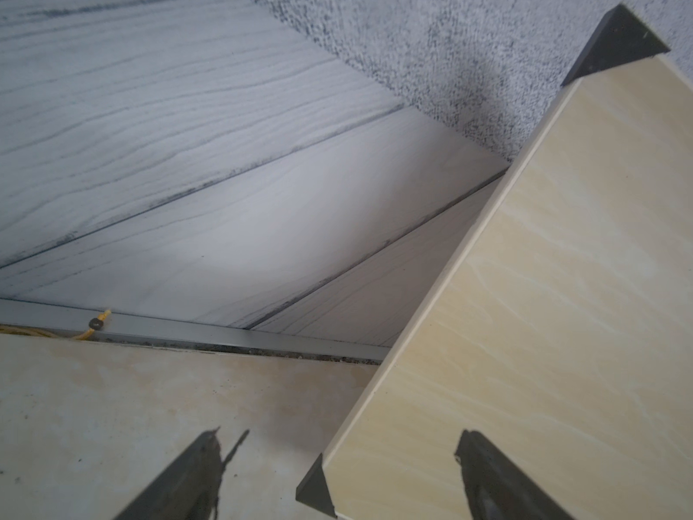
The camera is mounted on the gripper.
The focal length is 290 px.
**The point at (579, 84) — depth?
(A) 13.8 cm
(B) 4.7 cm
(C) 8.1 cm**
A

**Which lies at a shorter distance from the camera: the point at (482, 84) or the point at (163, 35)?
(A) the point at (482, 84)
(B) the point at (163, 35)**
B

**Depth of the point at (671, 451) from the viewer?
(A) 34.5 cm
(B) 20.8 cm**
B

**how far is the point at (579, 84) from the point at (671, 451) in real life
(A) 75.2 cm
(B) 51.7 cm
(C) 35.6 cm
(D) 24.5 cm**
D

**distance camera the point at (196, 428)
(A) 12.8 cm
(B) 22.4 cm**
B

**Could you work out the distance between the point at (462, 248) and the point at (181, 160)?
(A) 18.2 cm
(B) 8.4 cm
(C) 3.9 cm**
A

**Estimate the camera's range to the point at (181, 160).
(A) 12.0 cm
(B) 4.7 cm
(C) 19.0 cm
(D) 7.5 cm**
C

